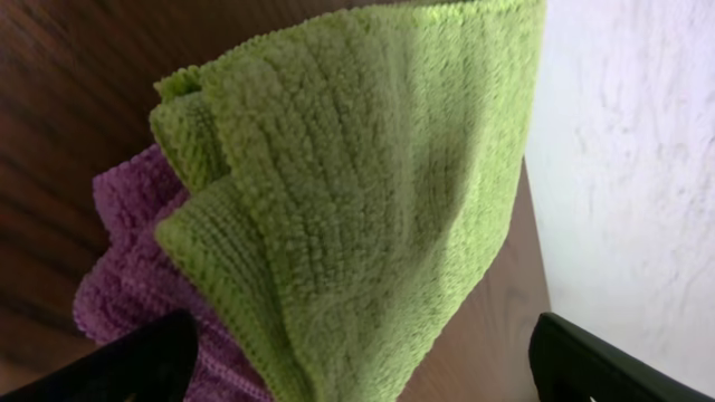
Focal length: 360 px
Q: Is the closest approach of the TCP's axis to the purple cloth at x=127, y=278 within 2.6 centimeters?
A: no
